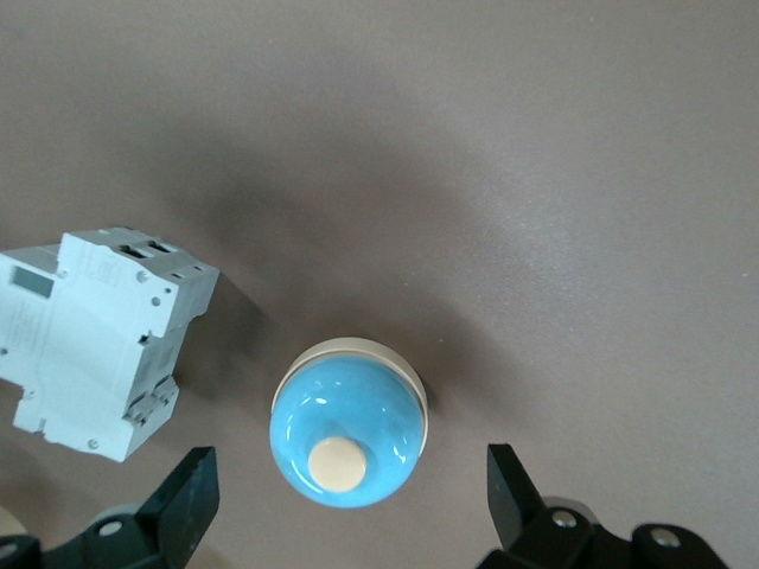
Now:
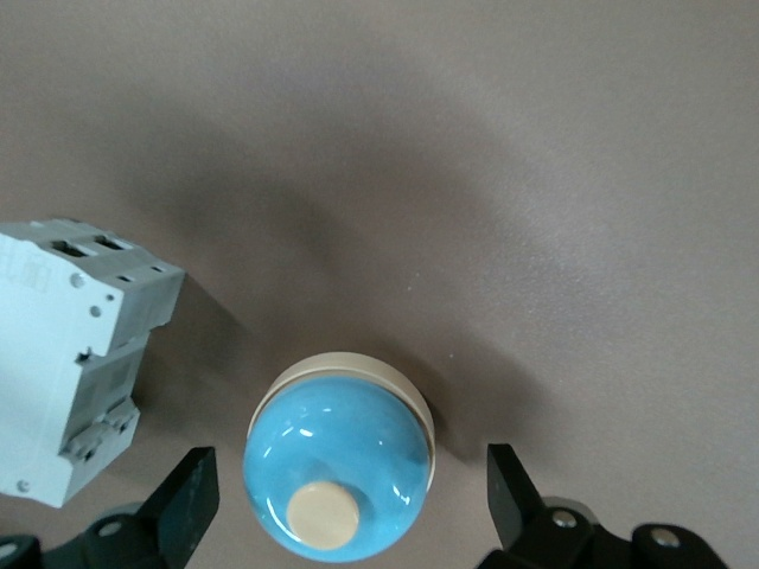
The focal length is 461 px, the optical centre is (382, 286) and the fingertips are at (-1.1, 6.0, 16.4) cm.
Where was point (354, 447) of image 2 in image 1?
[361, 412]
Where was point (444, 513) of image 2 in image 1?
[435, 475]
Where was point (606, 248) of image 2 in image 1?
[567, 251]
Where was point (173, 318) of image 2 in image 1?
[209, 309]
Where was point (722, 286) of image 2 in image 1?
[662, 282]
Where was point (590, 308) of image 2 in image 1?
[554, 301]
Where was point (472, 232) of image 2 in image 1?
[457, 238]
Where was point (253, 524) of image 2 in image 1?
[276, 480]
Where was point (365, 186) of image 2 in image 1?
[369, 200]
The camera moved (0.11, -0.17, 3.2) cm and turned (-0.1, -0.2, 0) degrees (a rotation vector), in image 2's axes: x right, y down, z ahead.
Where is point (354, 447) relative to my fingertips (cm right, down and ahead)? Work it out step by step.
Same point in image 1: (361, 412)
Lens distortion: small
Corrected for the turn = (361, 412) rotated by (0.1, 0.2, 0) degrees = (363, 411)
Disparity in y = 411 − 447 = -36 px
Pixels from centre = 411 − 286 = 125 px
Depth = (focal length × move down − pixels from centre × move ahead) / disparity = (461 × (-0.17) − 125 × 3.2) / (-36) = (-78.37 − 400) / (-36) = -478.37 / (-36) = 13.3 cm
Right of the camera = (x − centre x) × depth / focal length = (354 − 382) × 13.3 / 461 = -0.8 cm
Down from the camera = (y − centre y) × depth / focal length = (447 − 286) × 13.3 / 461 = 4.6 cm
From the fingertips = (right, down, depth) − fingertips = (-0.8, 4.6, 13.3) − (-1.1, 6.0, 16.4) = (0.3, -1.4, -3.1) cm
Would the fingertips close on that exact spot? maybe
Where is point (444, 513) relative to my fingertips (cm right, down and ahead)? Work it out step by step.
Same point in image 1: (435, 475)
Lens distortion: small
Corrected for the turn = (435, 475) rotated by (0.1, 0.2, 0) degrees = (437, 474)
Disparity in y = 474 − 513 = -39 px
Pixels from centre = 474 − 286 = 188 px
Depth = (focal length × move down − pixels from centre × move ahead) / disparity = (461 × (-0.17) − 188 × 3.2) / (-39) = (-78.37 − 601.6) / (-39) = -679.97 / (-39) = 17.4 cm
Right of the camera = (x − centre x) × depth / focal length = (444 − 382) × 17.4 / 461 = 2.3 cm
Down from the camera = (y − centre y) × depth / focal length = (513 − 286) × 17.4 / 461 = 8.6 cm
From the fingertips = (right, down, depth) − fingertips = (2.3, 8.6, 17.4) − (-1.1, 6.0, 16.4) = (3.4, 2.6, 1.0) cm
Would the fingertips close on that exact spot? no
